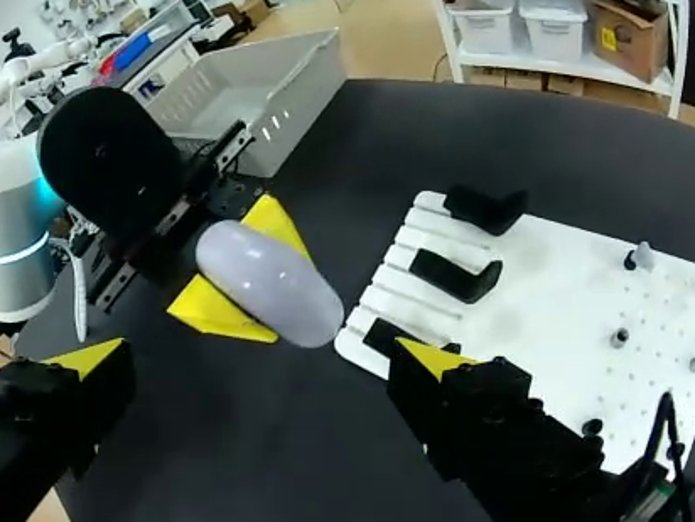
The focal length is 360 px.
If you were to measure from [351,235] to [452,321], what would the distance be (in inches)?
5.03

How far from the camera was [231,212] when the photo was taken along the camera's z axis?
15.7 centimetres

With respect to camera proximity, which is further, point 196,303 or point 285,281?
point 196,303

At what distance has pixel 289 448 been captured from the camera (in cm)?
23.4

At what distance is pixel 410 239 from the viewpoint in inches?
11.48

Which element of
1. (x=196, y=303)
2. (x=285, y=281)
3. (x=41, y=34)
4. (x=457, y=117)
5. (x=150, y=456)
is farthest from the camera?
(x=41, y=34)

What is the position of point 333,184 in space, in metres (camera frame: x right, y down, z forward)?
(-0.014, -0.080, 0.371)

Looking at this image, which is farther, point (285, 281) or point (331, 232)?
point (331, 232)

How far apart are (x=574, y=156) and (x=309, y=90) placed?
1.063 ft

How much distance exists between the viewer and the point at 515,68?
141.2 cm

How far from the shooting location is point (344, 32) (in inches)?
92.97

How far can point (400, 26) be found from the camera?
212.7 centimetres

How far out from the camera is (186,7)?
115.90 inches

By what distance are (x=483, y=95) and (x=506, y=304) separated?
25.9cm

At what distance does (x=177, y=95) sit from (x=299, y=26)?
9.569 feet

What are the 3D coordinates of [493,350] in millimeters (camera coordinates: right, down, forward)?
(100, 61, 222)

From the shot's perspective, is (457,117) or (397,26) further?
(397,26)

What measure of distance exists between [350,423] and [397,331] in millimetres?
73

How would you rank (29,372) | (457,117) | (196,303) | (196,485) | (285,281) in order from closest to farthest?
(29,372)
(285,281)
(196,303)
(196,485)
(457,117)

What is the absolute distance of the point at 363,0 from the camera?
8.672ft

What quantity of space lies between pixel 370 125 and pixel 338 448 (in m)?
0.34

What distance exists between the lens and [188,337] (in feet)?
1.05

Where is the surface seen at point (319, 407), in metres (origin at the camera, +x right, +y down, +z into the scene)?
(-0.016, 0.108, 0.247)
